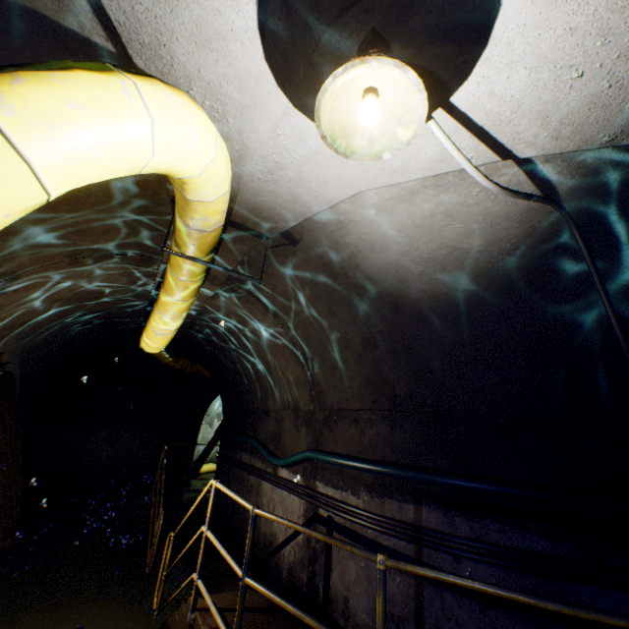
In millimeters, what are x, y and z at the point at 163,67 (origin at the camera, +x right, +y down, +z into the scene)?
(-852, -1395, 1775)

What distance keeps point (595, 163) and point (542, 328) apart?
137 cm

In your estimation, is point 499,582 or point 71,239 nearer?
point 499,582

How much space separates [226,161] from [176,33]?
0.65m

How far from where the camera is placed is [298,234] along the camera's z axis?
328cm

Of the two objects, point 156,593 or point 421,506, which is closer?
point 421,506

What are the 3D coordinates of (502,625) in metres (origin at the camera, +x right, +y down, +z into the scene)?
(1.55, 2.56, 2.59)

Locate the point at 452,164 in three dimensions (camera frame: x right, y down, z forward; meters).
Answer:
(0.96, -1.04, 2.19)

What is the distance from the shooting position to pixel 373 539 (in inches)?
132

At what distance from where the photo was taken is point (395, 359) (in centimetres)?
353

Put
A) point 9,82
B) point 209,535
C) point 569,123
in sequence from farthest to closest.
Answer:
point 209,535 > point 569,123 > point 9,82

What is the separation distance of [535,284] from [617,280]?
0.59 m

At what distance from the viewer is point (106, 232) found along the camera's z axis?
11.0ft

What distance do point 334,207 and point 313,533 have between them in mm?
2654

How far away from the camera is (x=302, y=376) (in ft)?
16.4

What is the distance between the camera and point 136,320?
701cm

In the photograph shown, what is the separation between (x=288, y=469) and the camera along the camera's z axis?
16.9ft

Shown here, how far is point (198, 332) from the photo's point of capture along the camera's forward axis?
7.23 metres

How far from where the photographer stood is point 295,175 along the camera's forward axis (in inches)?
95.5

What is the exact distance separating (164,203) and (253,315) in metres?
2.44

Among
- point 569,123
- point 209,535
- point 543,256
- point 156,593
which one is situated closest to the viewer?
point 569,123

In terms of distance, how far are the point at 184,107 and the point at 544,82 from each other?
73.1 inches
